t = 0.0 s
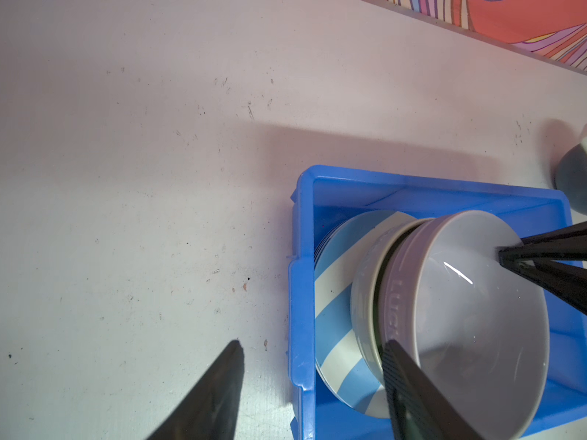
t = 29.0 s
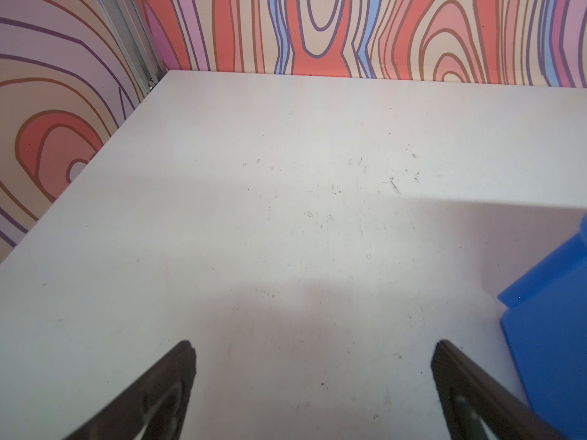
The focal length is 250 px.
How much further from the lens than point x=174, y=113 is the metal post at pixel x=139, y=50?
approx. 3.0 in
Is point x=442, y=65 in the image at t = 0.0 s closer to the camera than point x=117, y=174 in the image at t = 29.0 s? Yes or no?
no
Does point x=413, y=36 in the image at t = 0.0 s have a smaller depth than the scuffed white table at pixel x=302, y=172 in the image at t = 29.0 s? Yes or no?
no
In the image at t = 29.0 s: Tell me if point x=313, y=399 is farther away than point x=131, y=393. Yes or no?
yes
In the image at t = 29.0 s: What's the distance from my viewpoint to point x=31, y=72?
approx. 10.9 in
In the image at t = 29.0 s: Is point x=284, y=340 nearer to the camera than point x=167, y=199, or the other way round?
point x=284, y=340
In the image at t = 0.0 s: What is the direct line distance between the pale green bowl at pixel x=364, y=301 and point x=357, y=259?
approx. 2.7 in
